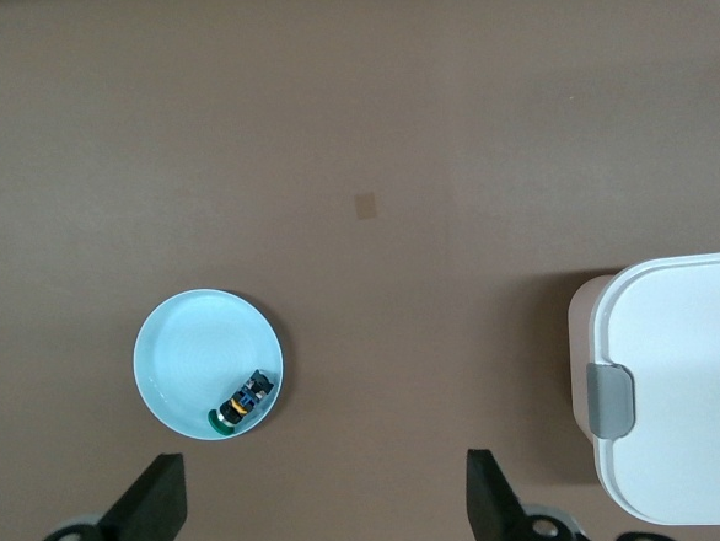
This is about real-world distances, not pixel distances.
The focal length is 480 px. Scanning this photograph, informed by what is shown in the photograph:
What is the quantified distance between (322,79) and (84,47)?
0.30 metres

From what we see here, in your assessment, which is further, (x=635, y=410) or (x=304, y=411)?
(x=304, y=411)

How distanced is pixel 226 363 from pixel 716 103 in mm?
644

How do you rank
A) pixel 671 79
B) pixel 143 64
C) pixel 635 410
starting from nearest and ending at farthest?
pixel 635 410 → pixel 671 79 → pixel 143 64

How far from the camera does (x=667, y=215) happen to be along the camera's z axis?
54.6cm

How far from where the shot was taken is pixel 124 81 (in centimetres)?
57.9

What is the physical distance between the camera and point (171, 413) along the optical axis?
0.58 metres

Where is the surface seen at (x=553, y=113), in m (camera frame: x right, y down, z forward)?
(0.223, -0.180, 0.549)

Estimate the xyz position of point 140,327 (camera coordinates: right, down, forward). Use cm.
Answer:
(-27.5, 7.2, 59.3)

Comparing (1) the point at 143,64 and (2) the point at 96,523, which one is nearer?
(2) the point at 96,523

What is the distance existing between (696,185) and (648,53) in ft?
0.52

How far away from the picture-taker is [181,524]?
14.2 cm

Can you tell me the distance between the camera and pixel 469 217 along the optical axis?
0.56m

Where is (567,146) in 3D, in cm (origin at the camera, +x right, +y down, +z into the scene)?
(23.9, -14.2, 55.0)

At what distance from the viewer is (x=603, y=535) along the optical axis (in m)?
0.57

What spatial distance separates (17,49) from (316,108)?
37.8 centimetres

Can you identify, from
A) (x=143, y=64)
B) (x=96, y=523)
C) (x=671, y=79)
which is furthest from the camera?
(x=143, y=64)

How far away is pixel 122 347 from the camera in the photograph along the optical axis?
0.59 metres

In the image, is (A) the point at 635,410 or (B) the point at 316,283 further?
(B) the point at 316,283

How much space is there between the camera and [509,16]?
54.7cm

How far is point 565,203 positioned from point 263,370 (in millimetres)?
410

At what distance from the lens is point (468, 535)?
579 mm

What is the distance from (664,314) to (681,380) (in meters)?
0.06
